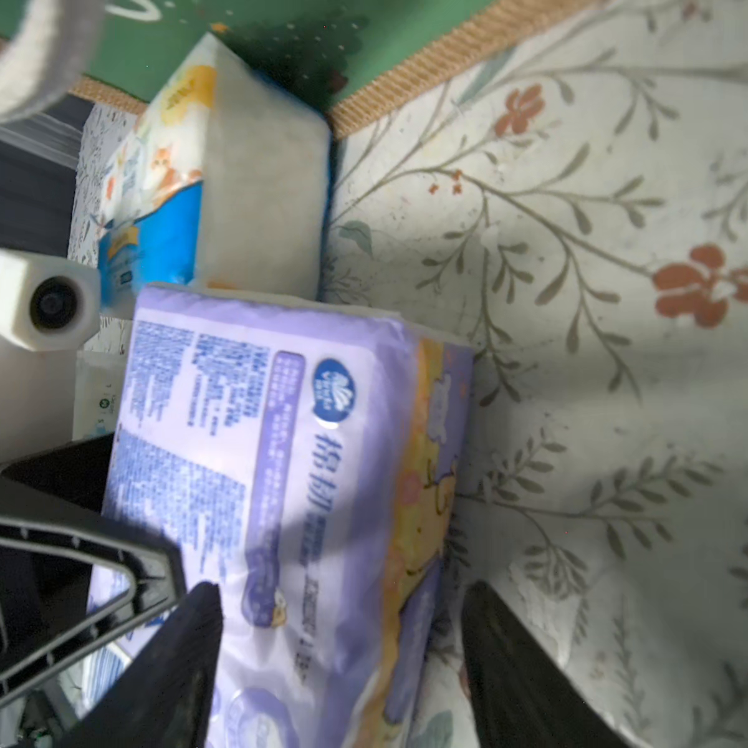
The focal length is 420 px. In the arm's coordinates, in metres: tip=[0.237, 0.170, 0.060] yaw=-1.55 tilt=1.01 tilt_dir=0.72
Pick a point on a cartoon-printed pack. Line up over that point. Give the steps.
Cartoon-printed pack: at (295, 409)
Where the gripper would land: (348, 606)
Offset right in the picture ≈ -0.006 m
Offset up in the picture ≈ 0.041 m
Picture right, in the arm's axes = (cos(yaw), sin(yaw)) = (cos(-1.55), sin(-1.55)) = (0.021, -1.000)
Picture up, in the arm's axes = (-sin(yaw), cos(yaw)) = (1.000, 0.021)
Move = offset right × picture right + offset up × picture up = -0.006 × (0.021, -1.000) + 0.041 × (1.000, 0.021) = (0.041, 0.007) m
New position = tip + move = (0.237, 0.170) + (0.041, 0.007) = (0.278, 0.177) m
Distance to move = √(0.041² + 0.007²) = 0.042 m
Lined up before the move (within 0.02 m)? 0.042 ≥ 0.02, so no
